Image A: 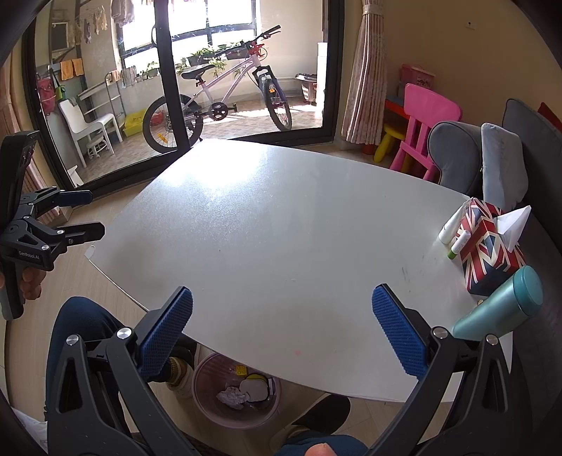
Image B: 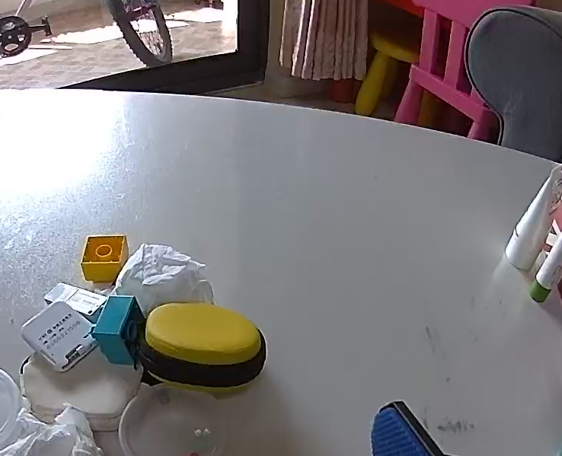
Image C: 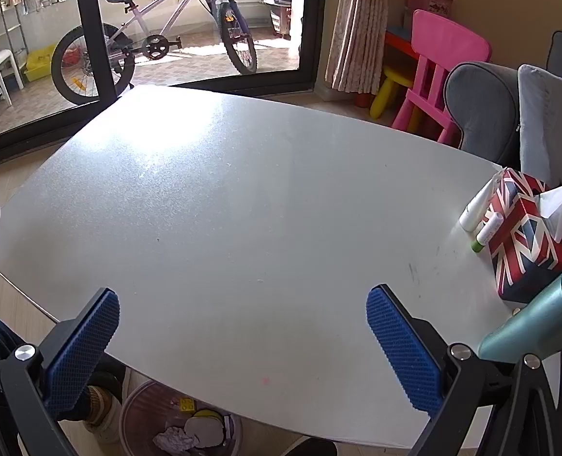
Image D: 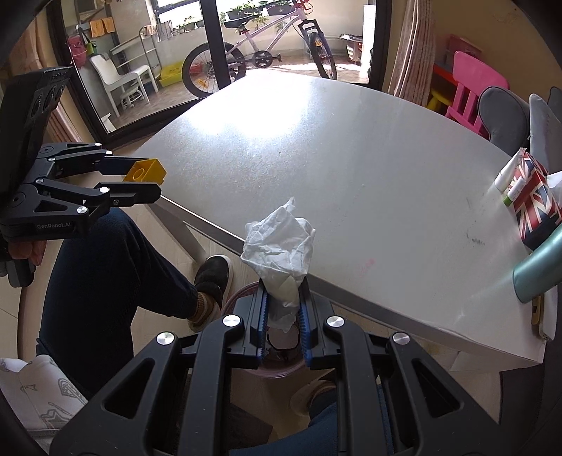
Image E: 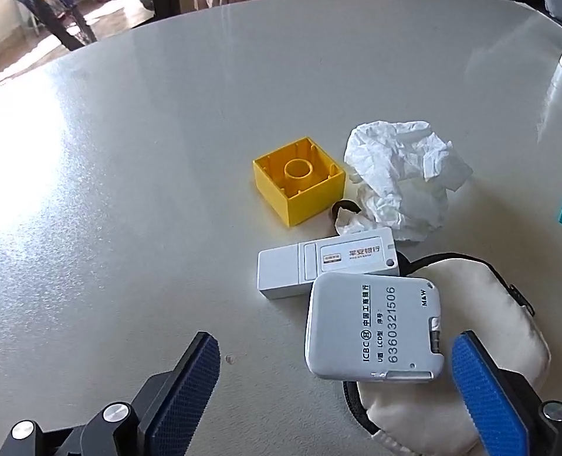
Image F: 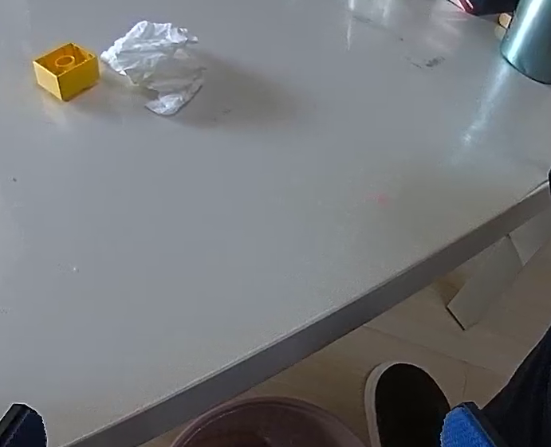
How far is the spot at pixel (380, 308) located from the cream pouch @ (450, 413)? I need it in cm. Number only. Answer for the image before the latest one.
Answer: 4.6
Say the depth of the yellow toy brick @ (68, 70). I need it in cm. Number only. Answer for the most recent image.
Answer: 27.5
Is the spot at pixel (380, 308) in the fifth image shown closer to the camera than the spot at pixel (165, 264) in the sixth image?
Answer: yes
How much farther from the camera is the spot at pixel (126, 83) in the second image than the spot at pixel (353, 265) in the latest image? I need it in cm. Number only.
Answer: 122.3
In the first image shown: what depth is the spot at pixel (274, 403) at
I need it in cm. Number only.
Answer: 37.0
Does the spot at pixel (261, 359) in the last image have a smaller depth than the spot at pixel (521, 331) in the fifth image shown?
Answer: no
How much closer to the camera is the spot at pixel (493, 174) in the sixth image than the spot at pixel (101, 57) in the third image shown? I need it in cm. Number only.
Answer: 69.0
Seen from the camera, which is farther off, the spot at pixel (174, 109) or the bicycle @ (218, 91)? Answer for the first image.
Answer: bicycle @ (218, 91)
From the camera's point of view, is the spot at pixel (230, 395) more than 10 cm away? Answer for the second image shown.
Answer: yes
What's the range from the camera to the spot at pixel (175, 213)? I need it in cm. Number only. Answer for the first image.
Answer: 42.1
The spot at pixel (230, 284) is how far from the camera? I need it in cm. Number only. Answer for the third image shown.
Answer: 31.4
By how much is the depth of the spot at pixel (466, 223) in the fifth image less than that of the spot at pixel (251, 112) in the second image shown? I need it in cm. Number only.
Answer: 40.0
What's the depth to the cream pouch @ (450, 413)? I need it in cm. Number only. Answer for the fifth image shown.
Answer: 10.2
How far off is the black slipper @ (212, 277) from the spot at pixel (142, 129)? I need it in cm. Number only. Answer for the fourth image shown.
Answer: 135.3
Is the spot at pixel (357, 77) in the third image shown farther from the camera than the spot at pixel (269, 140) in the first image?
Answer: no
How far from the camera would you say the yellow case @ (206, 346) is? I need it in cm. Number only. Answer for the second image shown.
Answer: 25.3
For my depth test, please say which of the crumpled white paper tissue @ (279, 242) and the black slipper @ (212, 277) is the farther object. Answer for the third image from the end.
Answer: black slipper
